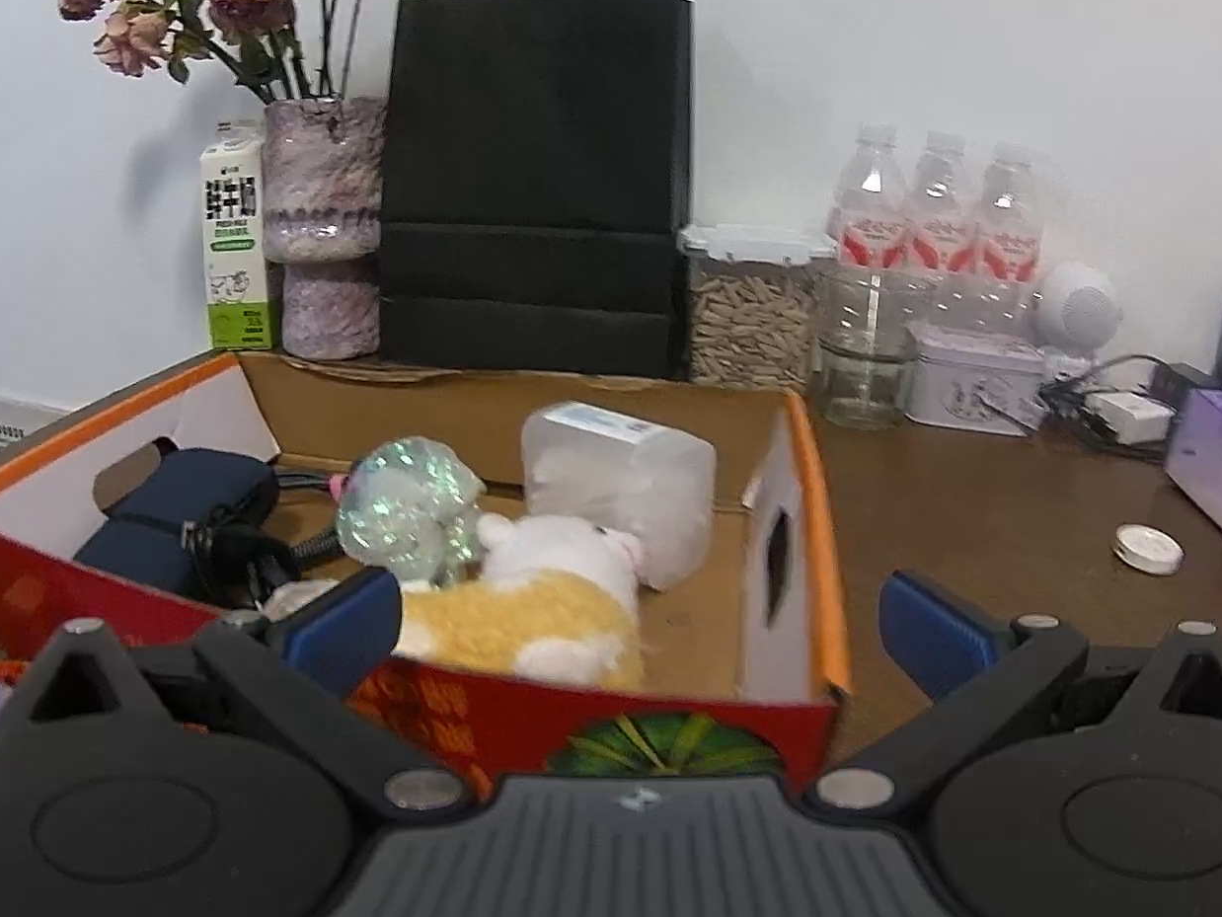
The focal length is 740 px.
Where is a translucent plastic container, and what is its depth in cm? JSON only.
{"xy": [611, 469], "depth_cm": 31.5}
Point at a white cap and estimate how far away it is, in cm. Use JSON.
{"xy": [1143, 549], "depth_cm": 33.4}
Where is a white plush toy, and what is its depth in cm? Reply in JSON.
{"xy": [551, 607], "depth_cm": 20.5}
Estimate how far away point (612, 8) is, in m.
0.505
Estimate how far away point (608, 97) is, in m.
0.527
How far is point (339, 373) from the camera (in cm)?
39.7
